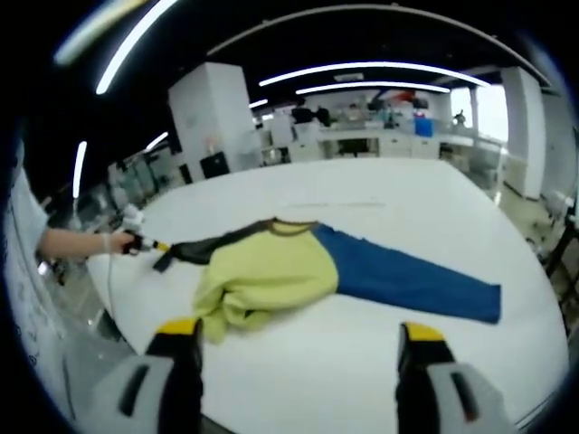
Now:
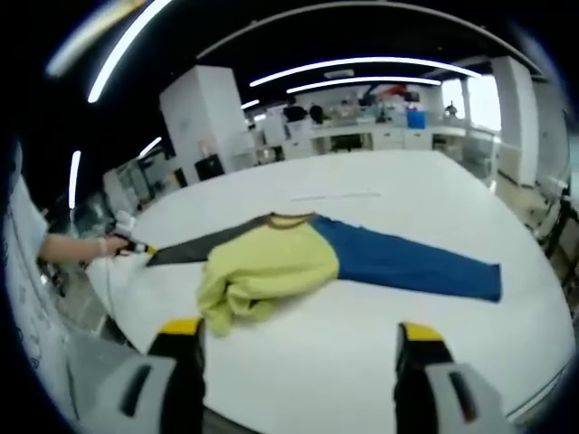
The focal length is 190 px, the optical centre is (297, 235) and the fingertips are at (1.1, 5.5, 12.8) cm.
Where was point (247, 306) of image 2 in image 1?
[242, 316]
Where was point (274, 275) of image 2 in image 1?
[272, 285]
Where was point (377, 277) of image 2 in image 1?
[376, 293]
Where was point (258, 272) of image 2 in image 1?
[256, 282]
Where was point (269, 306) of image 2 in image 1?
[265, 316]
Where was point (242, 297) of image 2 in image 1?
[237, 307]
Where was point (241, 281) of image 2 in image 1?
[237, 290]
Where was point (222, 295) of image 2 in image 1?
[218, 302]
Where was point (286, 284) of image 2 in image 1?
[283, 295]
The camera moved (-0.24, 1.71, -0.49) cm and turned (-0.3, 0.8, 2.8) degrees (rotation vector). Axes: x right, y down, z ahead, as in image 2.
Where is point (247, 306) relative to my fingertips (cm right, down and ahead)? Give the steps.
Match in image 1: (242, 316)
Lens distortion: too large to triangulate
Estimated depth: about 26.6 cm
Right of the camera: about -7.6 cm
Down from the camera: about 10.9 cm
From the fingertips = (right, down, depth) - fingertips = (-7.6, 10.9, 26.6) - (1.1, 5.5, 12.8) = (-8.7, 5.4, 13.8) cm
Between the fingers? no
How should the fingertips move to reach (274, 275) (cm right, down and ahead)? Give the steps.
Match in image 1: (272, 285)
Lens distortion: too large to triangulate
Estimated depth: about 29.9 cm
Right of the camera: about -3.7 cm
Down from the camera: about 6.5 cm
From the fingertips = (right, down, depth) - fingertips = (-3.7, 6.5, 29.9) - (1.1, 5.5, 12.8) = (-4.8, 1.0, 17.1) cm
Between the fingers? no
